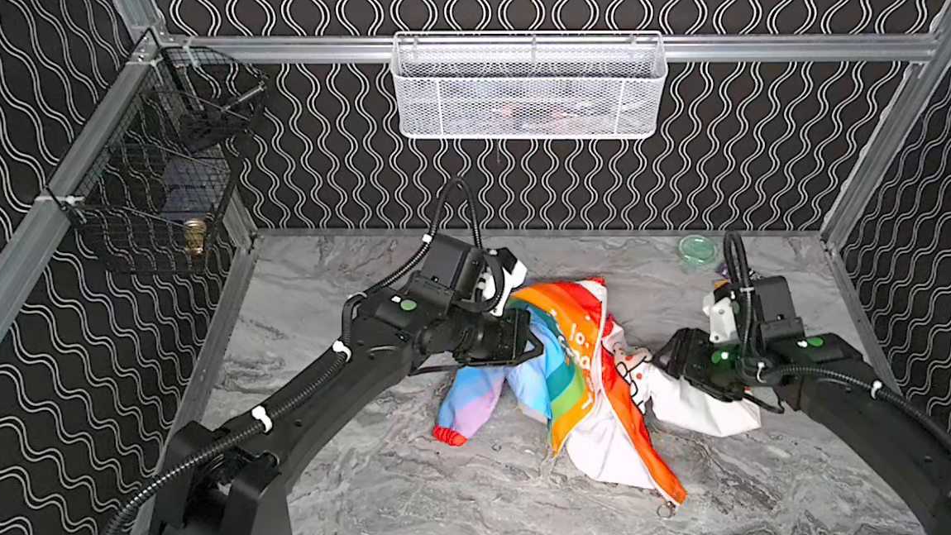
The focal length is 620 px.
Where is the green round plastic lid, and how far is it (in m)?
(695, 247), 1.182 m
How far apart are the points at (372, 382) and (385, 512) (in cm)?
40.2
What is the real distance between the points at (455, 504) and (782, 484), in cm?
48.0
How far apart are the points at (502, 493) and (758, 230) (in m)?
0.768
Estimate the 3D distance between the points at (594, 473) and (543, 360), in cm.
21.1
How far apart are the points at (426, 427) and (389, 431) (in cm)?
5.7
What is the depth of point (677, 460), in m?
0.934
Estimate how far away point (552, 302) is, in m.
0.990
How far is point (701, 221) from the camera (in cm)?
124.9
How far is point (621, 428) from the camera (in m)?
0.921
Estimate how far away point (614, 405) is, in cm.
92.6
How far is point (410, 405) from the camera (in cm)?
99.1
